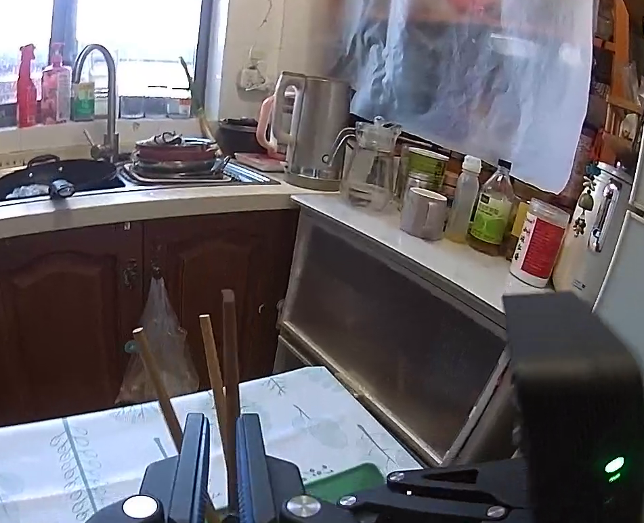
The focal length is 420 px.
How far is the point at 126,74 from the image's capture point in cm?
142.8

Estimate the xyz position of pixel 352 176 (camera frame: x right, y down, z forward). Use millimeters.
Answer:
(100, -260, 1282)

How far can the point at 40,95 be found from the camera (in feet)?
3.859

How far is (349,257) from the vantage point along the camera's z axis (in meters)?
1.119

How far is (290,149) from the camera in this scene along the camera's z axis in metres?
1.335

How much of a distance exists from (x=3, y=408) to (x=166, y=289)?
22.47 inches

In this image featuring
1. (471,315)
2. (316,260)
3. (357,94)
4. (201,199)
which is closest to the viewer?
(471,315)

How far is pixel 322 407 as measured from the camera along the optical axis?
0.531m

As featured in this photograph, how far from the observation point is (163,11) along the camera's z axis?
4.679 ft

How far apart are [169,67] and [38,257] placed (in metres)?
1.103

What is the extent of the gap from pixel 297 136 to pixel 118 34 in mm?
846

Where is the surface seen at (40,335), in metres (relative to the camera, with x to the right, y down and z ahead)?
(-0.683, 0.173, 0.849)

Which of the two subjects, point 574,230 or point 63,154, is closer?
point 574,230

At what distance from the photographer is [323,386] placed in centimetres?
57.3

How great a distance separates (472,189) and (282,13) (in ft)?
3.841

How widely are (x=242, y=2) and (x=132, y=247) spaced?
1.226 m

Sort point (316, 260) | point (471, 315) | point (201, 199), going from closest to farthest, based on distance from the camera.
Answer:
point (471, 315) < point (201, 199) < point (316, 260)

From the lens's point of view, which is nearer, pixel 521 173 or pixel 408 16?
pixel 521 173

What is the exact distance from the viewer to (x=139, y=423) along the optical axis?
42.8 cm

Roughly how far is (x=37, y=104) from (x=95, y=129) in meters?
0.247

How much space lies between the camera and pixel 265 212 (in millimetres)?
1175

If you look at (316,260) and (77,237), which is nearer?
(77,237)

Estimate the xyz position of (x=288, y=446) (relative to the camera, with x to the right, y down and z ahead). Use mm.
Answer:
(-32, 211, 447)
